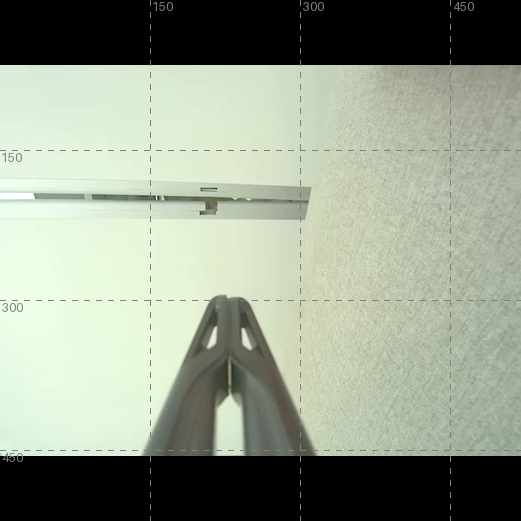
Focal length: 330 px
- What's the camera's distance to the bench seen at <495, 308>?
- 16.3 centimeters
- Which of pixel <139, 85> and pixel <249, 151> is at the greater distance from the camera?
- Pixel <249, 151>
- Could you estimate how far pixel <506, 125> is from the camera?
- 15.9 centimeters
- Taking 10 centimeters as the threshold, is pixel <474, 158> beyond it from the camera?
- Yes
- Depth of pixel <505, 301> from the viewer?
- 15.8 centimeters
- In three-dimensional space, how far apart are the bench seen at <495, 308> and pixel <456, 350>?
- 3.2 centimeters
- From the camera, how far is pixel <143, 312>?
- 55.6 centimeters
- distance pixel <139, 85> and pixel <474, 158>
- 39.4 centimeters
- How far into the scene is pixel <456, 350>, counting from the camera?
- 18.3 centimeters
